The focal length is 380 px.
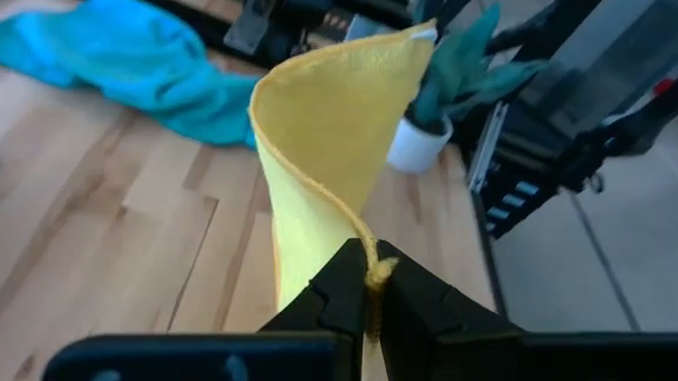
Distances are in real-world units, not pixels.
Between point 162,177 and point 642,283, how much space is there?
2535 mm

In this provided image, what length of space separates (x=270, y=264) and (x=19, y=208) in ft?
0.761

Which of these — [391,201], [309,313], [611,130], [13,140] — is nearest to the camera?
[309,313]

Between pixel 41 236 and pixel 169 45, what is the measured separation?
0.318 metres

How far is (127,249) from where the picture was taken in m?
0.347

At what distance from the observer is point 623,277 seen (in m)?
2.038

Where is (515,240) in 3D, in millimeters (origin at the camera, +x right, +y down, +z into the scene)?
(870, 249, 1882)

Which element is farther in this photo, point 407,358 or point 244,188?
point 244,188

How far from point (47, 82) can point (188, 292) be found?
1.001 feet

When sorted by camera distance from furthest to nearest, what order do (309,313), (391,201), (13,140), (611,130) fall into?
1. (611,130)
2. (391,201)
3. (13,140)
4. (309,313)

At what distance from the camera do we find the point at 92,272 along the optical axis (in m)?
0.323

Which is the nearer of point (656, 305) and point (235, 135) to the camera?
point (235, 135)

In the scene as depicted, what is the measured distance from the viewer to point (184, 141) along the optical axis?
455 mm

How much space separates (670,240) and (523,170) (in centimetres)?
256.1

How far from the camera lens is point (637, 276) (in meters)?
2.099

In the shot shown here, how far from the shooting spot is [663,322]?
192.1 cm

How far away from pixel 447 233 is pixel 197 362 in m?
0.522

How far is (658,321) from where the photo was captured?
1912 millimetres

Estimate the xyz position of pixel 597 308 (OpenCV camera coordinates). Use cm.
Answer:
(121.8, 55.8, 179.4)

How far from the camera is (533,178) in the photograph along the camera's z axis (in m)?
0.739

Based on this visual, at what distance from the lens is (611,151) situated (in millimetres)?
680

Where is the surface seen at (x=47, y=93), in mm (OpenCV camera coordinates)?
(-330, -110, 419)

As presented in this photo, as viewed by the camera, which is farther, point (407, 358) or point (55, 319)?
point (55, 319)
